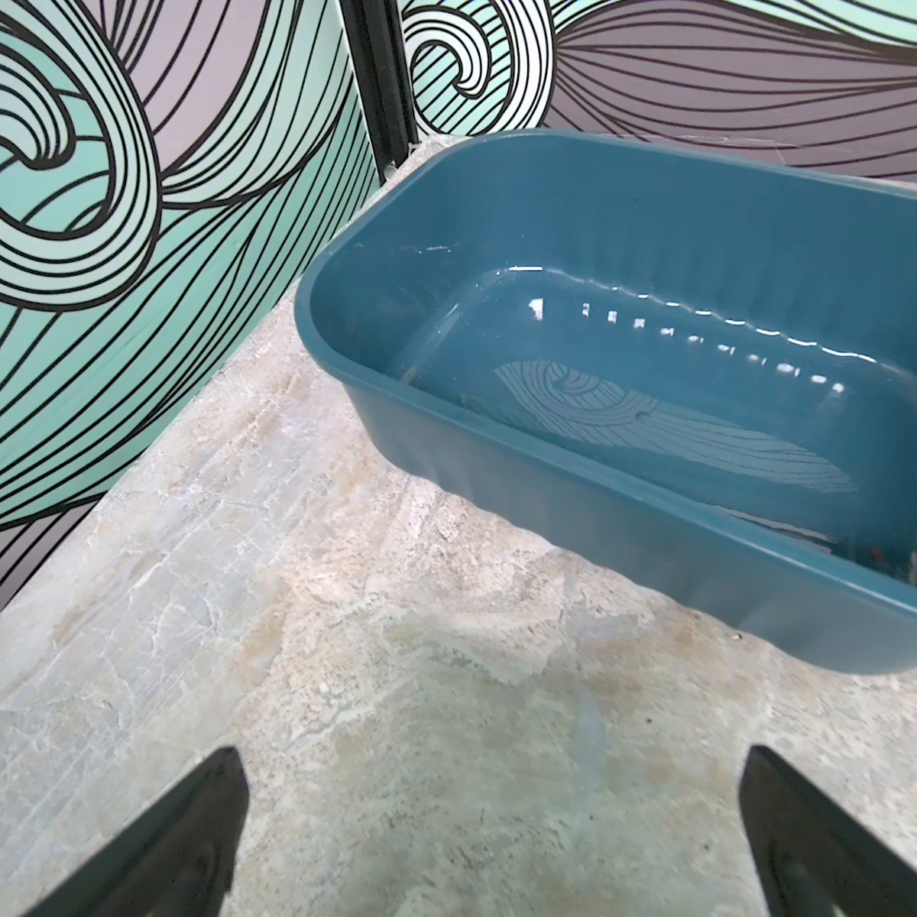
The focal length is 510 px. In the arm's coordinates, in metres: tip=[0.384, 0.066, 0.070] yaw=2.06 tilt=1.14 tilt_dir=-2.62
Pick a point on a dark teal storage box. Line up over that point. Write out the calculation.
Dark teal storage box: pixel (806, 393)
Going straight down, the gripper lands at: (510, 804)
Gap right in the image ≈ 0.131 m
Gap up in the image ≈ 0.139 m
Image right, in the arm's axes = (cos(yaw), sin(yaw)) = (cos(2.06), sin(2.06)) = (-0.470, 0.883)
Image up, in the arm's axes = (-sin(yaw), cos(yaw)) = (-0.883, -0.470)
Move = gap right · image right + gap up · image up = 0.131 · (-0.470, 0.883) + 0.139 · (-0.883, -0.470) = (-0.184, 0.050) m
Goal = tip + move = (0.384, 0.066) + (-0.184, 0.050) = (0.200, 0.116) m
Length of the move = √((-0.184)² + 0.050²) = 0.191 m
Lined up to begin with (within 0.02 m)? 0.191 ≥ 0.02, so no
